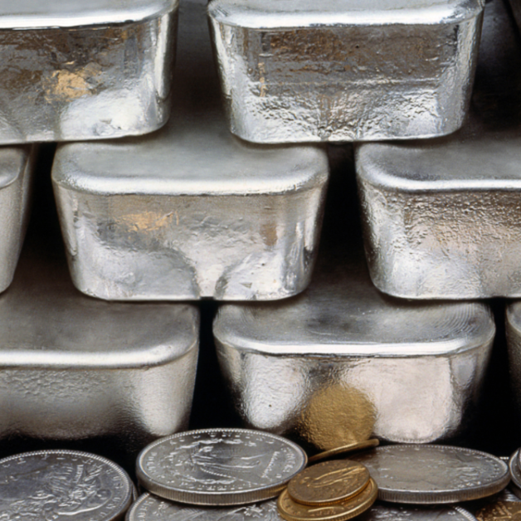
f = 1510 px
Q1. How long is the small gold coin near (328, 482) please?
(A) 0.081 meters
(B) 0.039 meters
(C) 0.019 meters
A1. C

